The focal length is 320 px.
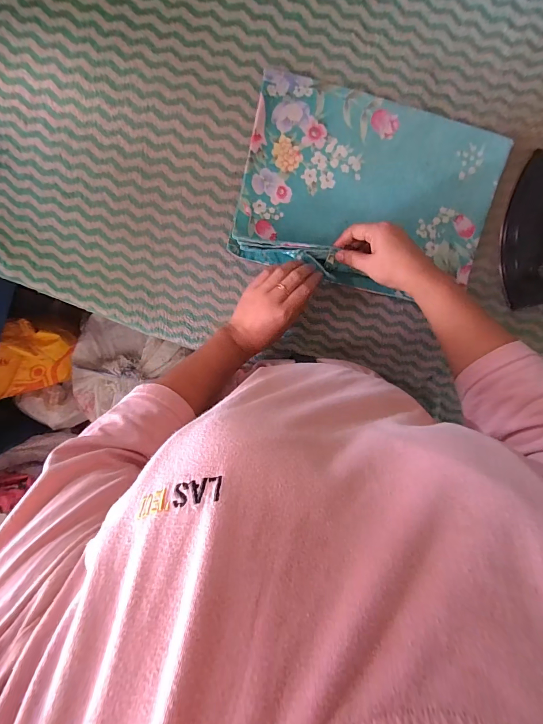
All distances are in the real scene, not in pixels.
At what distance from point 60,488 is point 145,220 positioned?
13.49 inches

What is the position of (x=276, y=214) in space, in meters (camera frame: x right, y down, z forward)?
(0.007, -0.195, 0.430)

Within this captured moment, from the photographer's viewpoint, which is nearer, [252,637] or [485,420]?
[252,637]

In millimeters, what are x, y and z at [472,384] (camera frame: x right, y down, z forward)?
(205, 23, 331)

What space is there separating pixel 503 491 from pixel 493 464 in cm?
1.7

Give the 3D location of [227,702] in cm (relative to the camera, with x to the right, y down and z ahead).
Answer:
(-1.5, 11.5, 11.0)

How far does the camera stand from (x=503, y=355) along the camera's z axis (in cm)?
31.1

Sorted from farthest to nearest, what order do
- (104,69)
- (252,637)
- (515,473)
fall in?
1. (104,69)
2. (515,473)
3. (252,637)

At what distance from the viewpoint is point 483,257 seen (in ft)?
1.439

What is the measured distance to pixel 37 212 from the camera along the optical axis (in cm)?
43.0

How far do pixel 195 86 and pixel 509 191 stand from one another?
0.429m

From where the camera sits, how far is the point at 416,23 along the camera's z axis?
1.254 ft

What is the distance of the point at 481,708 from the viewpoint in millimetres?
108

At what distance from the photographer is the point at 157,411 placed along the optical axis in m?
0.339

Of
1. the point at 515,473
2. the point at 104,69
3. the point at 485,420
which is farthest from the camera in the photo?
the point at 104,69

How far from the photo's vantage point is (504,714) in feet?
0.353

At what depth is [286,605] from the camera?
12.8cm

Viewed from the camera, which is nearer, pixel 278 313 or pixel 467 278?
pixel 278 313

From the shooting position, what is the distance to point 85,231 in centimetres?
44.0

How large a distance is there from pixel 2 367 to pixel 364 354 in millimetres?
714

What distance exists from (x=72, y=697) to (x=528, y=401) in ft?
1.176

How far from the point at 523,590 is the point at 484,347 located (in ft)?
0.780
